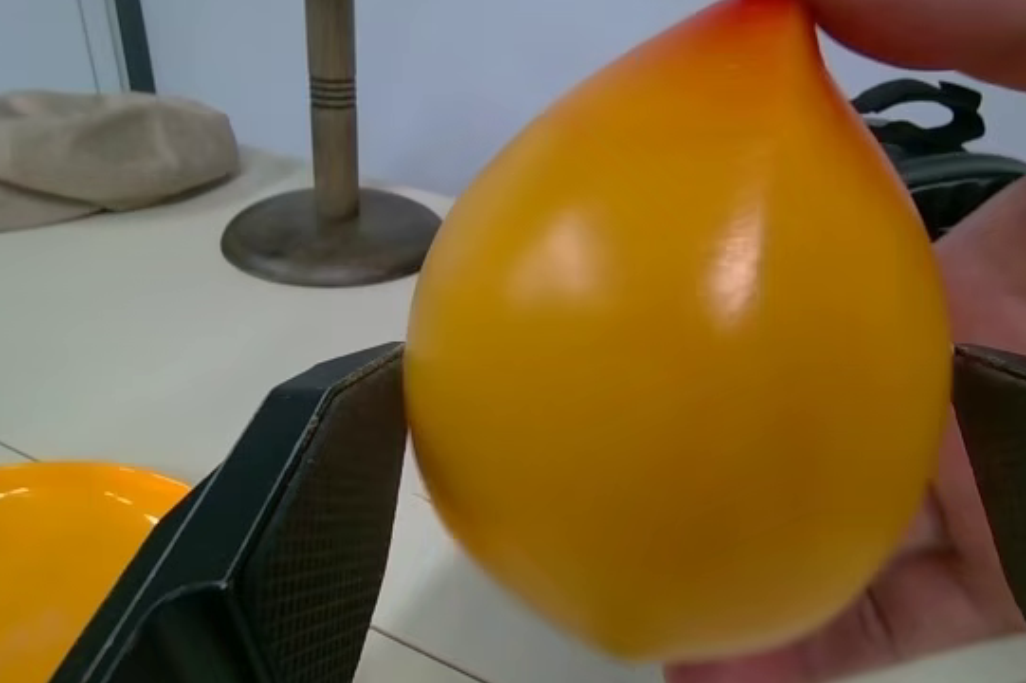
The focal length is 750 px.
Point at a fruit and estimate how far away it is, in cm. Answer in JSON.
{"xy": [679, 329], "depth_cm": 7.6}
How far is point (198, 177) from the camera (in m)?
0.59
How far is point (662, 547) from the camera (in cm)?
8.0
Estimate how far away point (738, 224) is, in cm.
7.6
